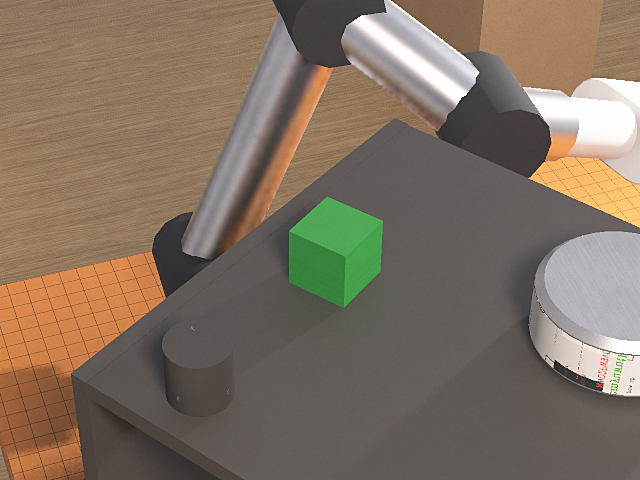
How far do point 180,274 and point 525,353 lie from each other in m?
0.476

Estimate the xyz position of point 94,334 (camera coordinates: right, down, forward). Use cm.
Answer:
(-19.6, 8.2, 128.4)

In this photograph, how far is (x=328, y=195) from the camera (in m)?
0.791

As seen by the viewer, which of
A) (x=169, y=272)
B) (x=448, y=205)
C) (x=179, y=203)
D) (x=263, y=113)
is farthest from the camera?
(x=179, y=203)

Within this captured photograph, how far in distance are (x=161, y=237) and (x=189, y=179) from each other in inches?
66.64

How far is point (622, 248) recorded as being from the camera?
0.706m

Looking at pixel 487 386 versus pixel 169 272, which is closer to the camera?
pixel 487 386

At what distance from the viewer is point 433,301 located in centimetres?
72.8

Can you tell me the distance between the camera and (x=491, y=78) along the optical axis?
1016 millimetres

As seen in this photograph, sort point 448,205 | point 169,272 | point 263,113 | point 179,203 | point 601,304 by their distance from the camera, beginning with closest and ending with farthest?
point 601,304 < point 448,205 < point 263,113 < point 169,272 < point 179,203

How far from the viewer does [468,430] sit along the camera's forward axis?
66.3 cm

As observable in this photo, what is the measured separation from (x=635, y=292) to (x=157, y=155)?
90.08 inches

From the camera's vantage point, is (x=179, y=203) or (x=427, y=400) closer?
(x=427, y=400)

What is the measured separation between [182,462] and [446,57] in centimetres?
37.1

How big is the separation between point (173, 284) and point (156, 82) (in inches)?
79.66

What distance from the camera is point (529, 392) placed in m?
0.681

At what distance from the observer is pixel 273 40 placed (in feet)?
3.432

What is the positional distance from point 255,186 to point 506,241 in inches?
14.35

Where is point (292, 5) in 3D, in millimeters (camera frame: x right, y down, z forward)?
(-19, -159, 1005)

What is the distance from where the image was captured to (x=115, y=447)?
28.58 inches

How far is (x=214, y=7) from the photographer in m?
3.343

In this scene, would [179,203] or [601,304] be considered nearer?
[601,304]

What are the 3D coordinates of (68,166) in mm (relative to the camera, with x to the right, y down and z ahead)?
(-490, -143, 2883)
